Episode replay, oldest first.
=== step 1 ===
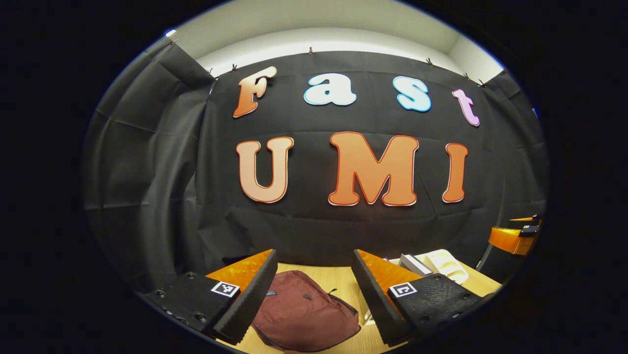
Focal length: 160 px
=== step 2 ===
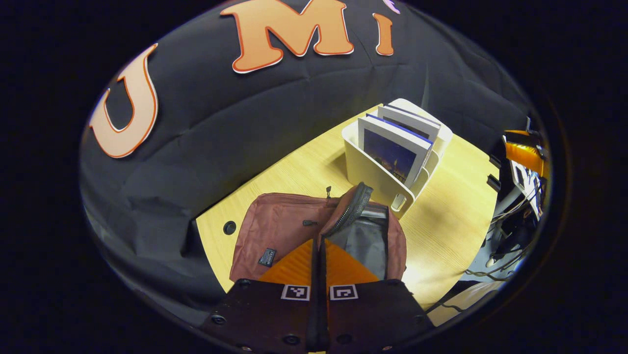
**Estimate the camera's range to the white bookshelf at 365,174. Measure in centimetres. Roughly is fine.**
Looks like 38 cm.

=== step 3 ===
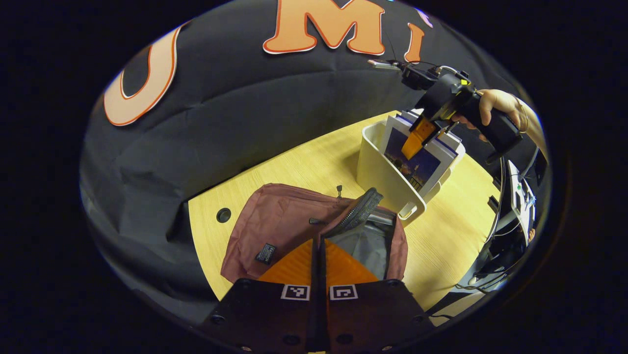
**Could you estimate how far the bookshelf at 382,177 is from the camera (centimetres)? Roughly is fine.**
Roughly 34 cm from the viewpoint.

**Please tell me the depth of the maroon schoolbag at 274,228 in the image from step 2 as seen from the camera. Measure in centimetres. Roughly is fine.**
Estimated at 33 cm.

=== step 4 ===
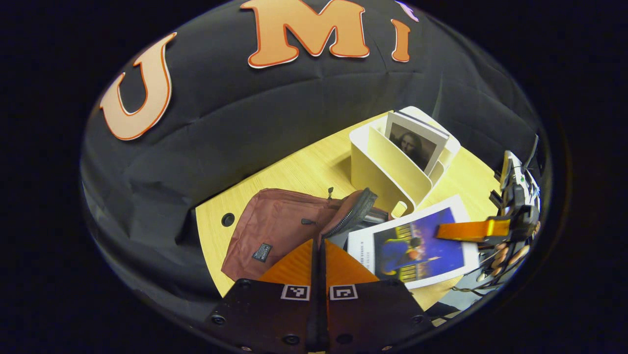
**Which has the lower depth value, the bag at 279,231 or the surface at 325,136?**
The bag at 279,231, it seems.

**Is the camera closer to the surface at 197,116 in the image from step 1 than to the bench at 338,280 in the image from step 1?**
no

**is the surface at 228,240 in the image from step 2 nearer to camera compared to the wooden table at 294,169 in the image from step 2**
yes

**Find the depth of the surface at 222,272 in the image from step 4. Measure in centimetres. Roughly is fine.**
Roughly 23 cm.

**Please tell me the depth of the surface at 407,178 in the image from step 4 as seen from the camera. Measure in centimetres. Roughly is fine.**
I'd estimate 35 cm.

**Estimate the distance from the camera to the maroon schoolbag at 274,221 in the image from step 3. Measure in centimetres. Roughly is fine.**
It's about 31 cm away.

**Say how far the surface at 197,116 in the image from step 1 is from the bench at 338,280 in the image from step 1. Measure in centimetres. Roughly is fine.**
Roughly 121 cm.

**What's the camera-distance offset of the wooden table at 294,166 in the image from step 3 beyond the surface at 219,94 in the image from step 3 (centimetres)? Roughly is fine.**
28 cm farther.

